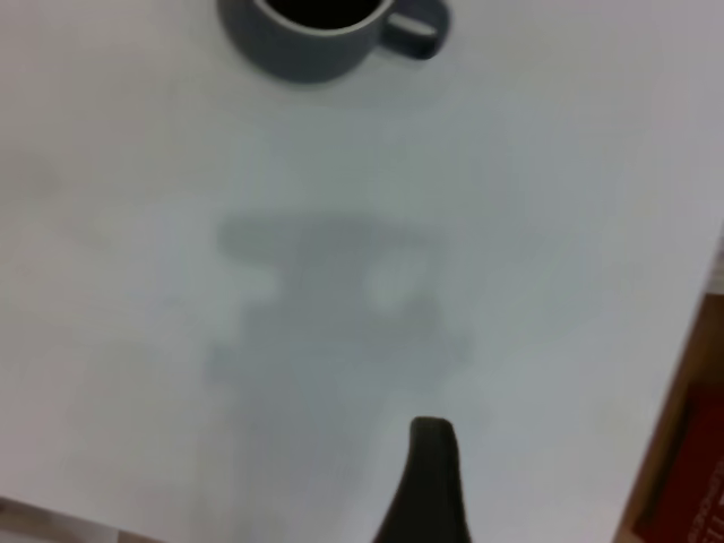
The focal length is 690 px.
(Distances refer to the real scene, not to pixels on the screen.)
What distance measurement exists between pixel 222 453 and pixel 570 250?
25.6 centimetres

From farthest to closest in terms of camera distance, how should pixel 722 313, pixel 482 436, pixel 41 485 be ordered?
pixel 722 313 > pixel 482 436 > pixel 41 485

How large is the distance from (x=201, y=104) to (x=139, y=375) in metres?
0.159

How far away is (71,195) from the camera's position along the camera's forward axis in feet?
1.259

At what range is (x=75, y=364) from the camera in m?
0.387

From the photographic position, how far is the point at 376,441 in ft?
1.406

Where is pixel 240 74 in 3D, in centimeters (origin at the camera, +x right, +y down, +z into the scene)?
(-6.7, -11.9, 40.4)

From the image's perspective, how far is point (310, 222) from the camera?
0.415m

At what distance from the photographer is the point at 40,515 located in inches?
15.47

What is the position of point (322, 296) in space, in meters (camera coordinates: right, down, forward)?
(-0.020, 0.012, 0.418)

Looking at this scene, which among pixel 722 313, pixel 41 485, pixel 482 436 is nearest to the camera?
pixel 41 485

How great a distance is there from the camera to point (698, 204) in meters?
0.476

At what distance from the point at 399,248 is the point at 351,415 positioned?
10.8 cm

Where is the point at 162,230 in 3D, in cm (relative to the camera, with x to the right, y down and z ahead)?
(-11.1, -2.7, 39.5)

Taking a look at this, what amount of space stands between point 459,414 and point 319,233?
0.147 meters

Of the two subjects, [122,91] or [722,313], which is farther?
[722,313]

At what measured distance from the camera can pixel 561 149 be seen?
1.483 ft

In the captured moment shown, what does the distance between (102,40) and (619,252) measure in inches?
13.64

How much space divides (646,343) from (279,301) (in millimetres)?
251

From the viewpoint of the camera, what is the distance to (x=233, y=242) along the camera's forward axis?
40.5 cm

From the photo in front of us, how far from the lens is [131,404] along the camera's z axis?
15.52 inches

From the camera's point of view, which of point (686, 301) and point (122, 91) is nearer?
point (122, 91)

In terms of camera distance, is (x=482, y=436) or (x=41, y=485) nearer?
(x=41, y=485)
